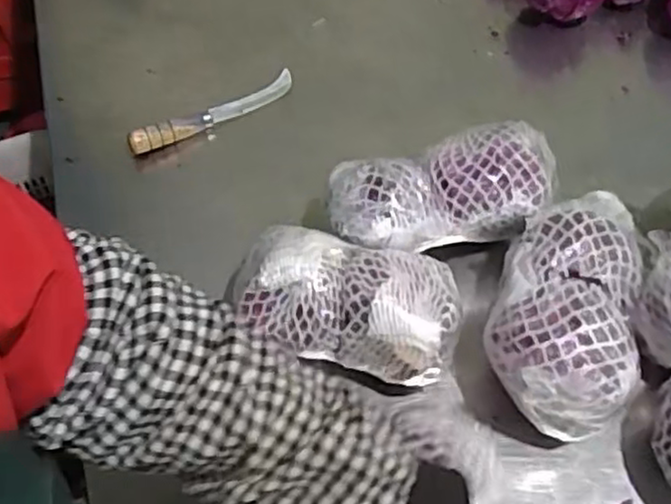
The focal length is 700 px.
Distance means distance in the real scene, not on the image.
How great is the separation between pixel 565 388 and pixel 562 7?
1.689 feet

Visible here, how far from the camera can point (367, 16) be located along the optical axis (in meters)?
0.865

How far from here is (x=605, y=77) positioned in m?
0.843

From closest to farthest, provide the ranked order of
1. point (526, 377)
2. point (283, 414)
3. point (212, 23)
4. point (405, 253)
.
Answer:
point (283, 414)
point (526, 377)
point (405, 253)
point (212, 23)

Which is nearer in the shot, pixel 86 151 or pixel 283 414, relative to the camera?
pixel 283 414

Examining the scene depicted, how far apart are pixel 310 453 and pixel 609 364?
0.821ft

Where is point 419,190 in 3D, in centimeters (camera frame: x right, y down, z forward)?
(7.0, -5.6, 60.8)

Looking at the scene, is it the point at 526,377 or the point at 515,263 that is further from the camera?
the point at 515,263

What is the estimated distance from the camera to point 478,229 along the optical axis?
2.057ft

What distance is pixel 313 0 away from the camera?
88.8 centimetres

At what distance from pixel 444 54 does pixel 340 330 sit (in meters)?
0.411

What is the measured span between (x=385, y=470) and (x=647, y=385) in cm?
32.6

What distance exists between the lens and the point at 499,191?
2.001ft

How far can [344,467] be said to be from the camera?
14.83 inches

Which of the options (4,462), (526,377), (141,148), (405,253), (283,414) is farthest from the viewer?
(141,148)

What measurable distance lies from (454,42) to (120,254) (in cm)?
60.1

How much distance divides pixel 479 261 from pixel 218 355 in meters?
0.369

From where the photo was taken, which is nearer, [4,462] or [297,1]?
[4,462]

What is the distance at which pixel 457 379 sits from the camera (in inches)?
24.66

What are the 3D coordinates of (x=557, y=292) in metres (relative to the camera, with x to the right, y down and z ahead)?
(0.163, 0.027, 0.553)

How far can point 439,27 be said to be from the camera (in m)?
0.847

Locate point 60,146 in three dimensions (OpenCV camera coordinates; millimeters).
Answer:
(-311, -119, 749)

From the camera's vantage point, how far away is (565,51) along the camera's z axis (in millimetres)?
882
